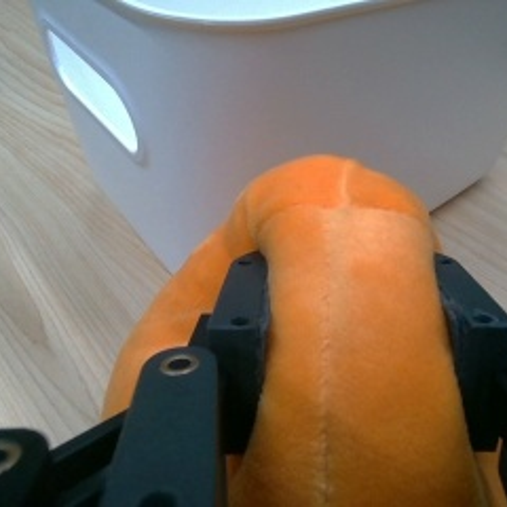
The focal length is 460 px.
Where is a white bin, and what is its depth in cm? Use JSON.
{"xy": [220, 87], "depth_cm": 13.0}
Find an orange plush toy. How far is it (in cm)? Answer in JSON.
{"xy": [358, 442], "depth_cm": 6.8}
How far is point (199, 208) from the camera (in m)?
0.173
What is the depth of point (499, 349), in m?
0.073
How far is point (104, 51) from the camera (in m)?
0.152
